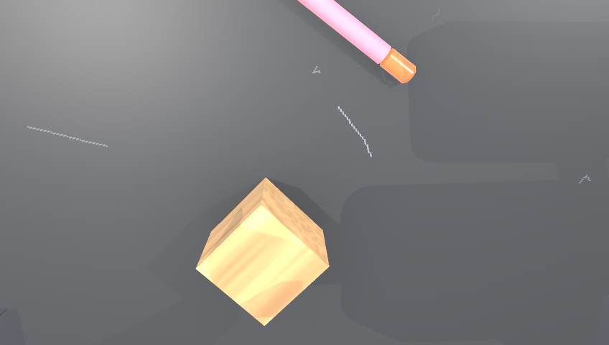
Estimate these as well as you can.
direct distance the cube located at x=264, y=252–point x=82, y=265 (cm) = 8.0
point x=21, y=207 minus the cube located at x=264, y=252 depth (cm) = 2.5
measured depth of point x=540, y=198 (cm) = 17.6
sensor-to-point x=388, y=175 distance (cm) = 17.2
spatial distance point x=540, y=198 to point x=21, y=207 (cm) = 19.3
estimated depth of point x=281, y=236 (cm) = 14.4
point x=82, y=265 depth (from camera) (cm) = 17.7
